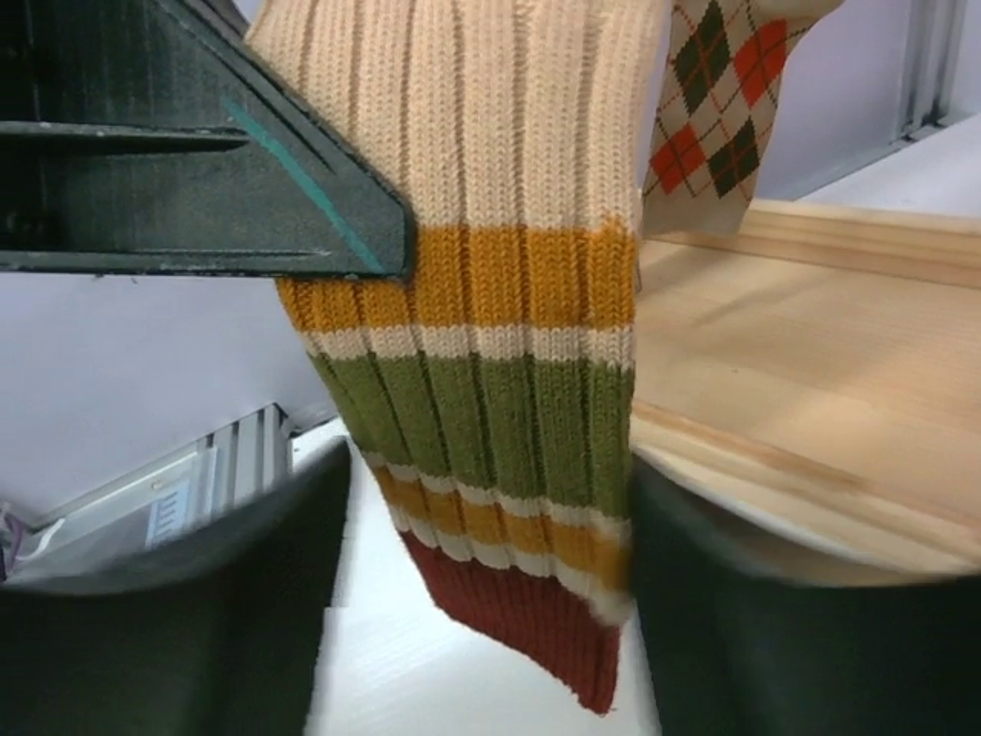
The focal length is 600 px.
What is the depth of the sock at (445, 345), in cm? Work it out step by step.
Physical size ≈ 6.1 cm
Edge pixels: (304, 338), (631, 356)
Apparent size = sqrt((631 - 304)^2 + (356 - 338)^2) = 327 px
Depth = focal length * physical size / apparent size = 600 * 6.1 / 327 = 11.2 cm
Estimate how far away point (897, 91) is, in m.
0.60
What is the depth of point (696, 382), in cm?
43.9
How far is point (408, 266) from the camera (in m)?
0.10
